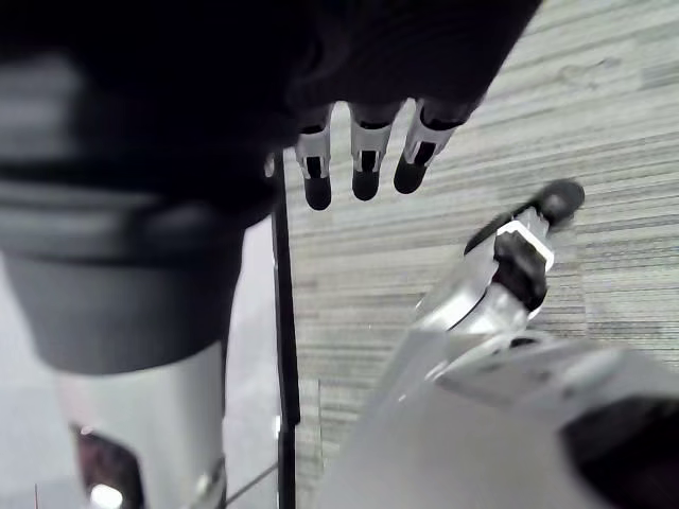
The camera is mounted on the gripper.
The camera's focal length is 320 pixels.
The camera's distance to point (19, 205) comes out to 68 mm.
As far as I can tell, point (169, 327) is 88 mm from the camera.
Of point (619, 429) and point (418, 263), the one farther from the camera is point (418, 263).
The 3D distance between point (463, 88) and point (418, 263) comes to 515 mm.
In this image, the depth of point (463, 88) is roughly 78 mm.
Point (210, 352) and point (581, 252) differ in depth, and the closer of them is point (210, 352).
From point (169, 327) to point (581, 252) it is 588 mm.
